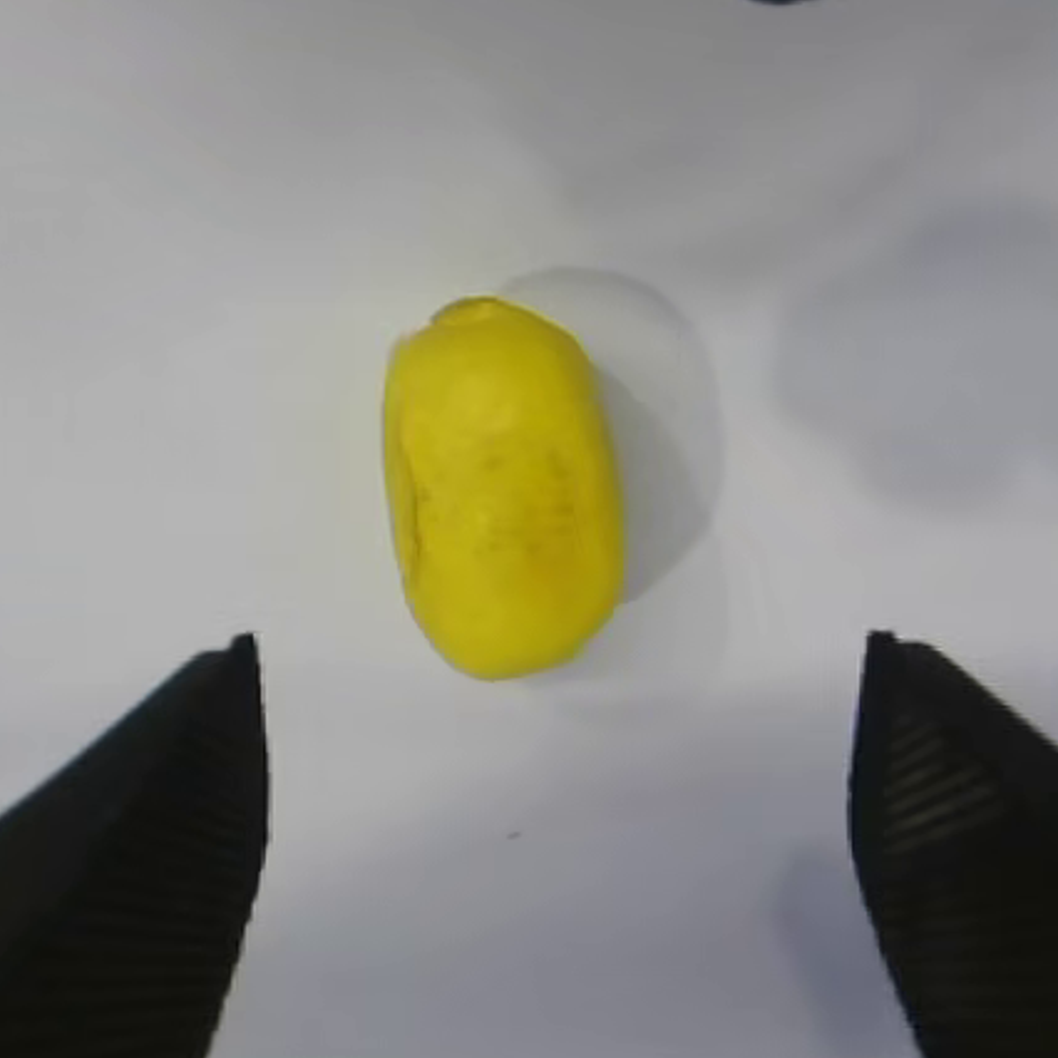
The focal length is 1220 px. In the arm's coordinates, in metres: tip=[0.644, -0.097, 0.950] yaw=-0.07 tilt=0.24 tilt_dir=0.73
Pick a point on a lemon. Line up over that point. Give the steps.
Lemon: pixel (505, 492)
Going straight down, the gripper lands at: (464, 497)
Error right in the image ≈ 0.007 m
Error up in the image ≈ 0.000 m
Image right, in the arm's axes = (cos(yaw), sin(yaw)) = (cos(-0.07), sin(-0.07)) = (0.998, -0.070)
Image up, in the arm's axes = (-sin(yaw), cos(yaw)) = (0.070, 0.998)
Move = error right × image right + error up × image up = 0.007 × (0.998, -0.070) + 0.000 × (0.070, 0.998) = (0.007, 0.000) m
Goal = tip + move = (0.644, -0.097) + (0.007, 0.000) = (0.651, -0.097) m
Distance to move = √(0.007² + 0.000²) = 0.007 m
Lined up to begin with (within 0.02 m)? 0.007 < 0.02, so yes
